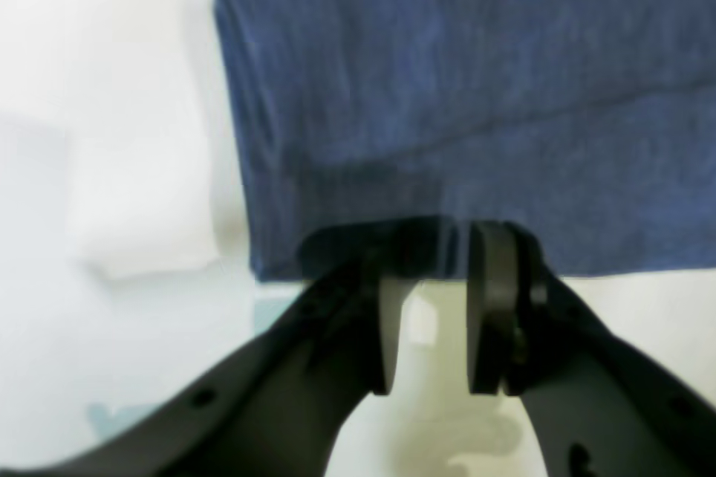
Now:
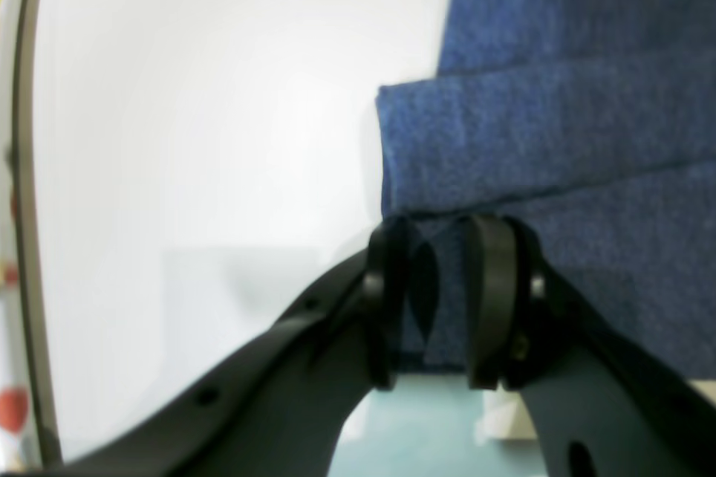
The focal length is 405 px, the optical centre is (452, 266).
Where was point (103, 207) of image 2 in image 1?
out of view
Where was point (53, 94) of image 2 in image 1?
out of view
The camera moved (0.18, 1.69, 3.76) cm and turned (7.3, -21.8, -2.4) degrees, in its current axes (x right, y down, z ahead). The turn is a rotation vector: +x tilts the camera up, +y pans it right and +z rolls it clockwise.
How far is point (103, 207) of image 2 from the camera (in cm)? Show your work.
Same point in image 1: out of view, so can't triangulate
Depth: about 12.0 cm
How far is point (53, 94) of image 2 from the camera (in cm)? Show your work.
Same point in image 1: out of view, so can't triangulate
Depth: about 11.2 cm
